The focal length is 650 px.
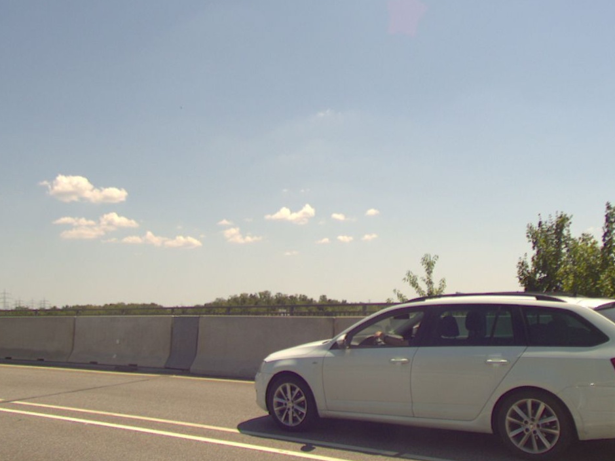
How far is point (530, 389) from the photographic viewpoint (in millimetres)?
5666

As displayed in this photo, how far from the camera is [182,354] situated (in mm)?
13715

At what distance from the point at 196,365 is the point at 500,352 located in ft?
28.2

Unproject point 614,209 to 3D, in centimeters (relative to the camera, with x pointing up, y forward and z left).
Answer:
(41, 1387, -642)

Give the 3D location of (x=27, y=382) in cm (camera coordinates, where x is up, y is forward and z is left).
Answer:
(-289, 1247, 548)

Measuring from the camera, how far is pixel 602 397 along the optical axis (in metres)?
5.29

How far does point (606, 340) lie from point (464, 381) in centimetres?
126

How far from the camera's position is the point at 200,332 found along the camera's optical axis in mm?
13489

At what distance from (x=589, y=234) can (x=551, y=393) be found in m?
9.06

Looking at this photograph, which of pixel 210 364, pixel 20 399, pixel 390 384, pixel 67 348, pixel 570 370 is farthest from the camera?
pixel 67 348

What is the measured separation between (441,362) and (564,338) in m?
1.15

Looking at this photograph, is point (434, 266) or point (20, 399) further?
point (434, 266)

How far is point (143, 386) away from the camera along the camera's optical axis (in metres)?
11.6

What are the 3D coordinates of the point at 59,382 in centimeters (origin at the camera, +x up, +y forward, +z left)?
(-285, 1230, 477)

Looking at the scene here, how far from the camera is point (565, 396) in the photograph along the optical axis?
18.0 feet

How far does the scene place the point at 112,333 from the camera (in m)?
15.1

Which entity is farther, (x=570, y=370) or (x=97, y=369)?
(x=97, y=369)

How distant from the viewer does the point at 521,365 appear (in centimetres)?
570

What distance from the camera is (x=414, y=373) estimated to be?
6300mm

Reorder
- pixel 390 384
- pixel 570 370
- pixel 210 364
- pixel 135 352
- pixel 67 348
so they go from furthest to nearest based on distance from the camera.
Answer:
1. pixel 67 348
2. pixel 135 352
3. pixel 210 364
4. pixel 390 384
5. pixel 570 370

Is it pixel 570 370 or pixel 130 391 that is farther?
pixel 130 391

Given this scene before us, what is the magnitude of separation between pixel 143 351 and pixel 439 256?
303 inches

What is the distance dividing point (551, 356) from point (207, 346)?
29.1ft
